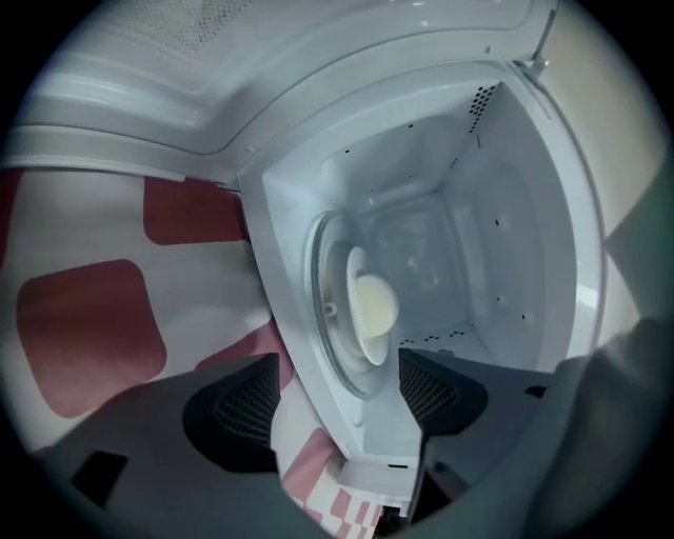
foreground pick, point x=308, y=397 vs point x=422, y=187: point x=308, y=397
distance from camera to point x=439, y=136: 4.3 inches
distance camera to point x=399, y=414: 5.9 inches
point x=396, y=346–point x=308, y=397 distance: 8.4 inches
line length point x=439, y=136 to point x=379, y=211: 7.5 inches
